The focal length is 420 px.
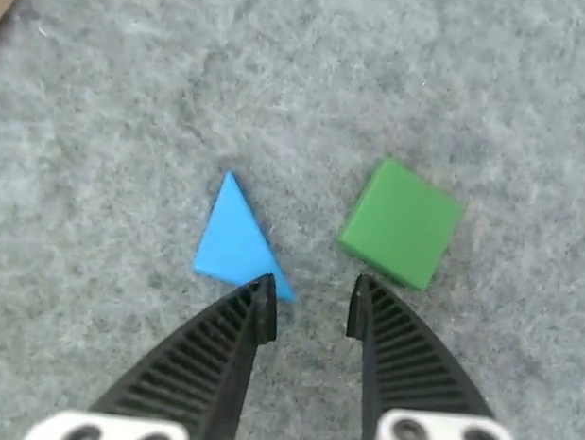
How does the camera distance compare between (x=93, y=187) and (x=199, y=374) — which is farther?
(x=93, y=187)

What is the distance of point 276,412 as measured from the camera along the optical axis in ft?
0.47

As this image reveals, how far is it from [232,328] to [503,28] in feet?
0.56

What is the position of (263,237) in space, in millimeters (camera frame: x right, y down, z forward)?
(-10, 6, 141)

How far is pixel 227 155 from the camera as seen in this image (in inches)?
5.89

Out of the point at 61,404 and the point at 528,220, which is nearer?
the point at 61,404

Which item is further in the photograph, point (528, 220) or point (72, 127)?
point (528, 220)

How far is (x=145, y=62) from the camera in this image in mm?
147

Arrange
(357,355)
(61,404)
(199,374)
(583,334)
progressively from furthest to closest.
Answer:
(583,334)
(357,355)
(61,404)
(199,374)

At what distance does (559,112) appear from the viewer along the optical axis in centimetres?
18.3

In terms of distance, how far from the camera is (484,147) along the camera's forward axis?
6.78 inches

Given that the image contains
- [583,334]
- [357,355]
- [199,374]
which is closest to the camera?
[199,374]

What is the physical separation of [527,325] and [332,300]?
81 mm

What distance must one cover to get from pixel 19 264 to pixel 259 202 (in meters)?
0.08

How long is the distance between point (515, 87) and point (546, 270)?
0.08 metres

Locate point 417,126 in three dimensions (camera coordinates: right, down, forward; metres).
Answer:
(0.049, -0.037, 0.167)

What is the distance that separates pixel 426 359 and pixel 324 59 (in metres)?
0.12

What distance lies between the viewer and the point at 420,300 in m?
0.16

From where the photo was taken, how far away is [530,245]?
17.1cm

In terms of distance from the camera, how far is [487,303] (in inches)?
6.45

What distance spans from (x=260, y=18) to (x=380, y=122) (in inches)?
2.32

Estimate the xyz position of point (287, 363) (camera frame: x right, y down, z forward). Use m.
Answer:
(-0.002, 0.049, 0.145)

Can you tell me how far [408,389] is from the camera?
9.0 centimetres
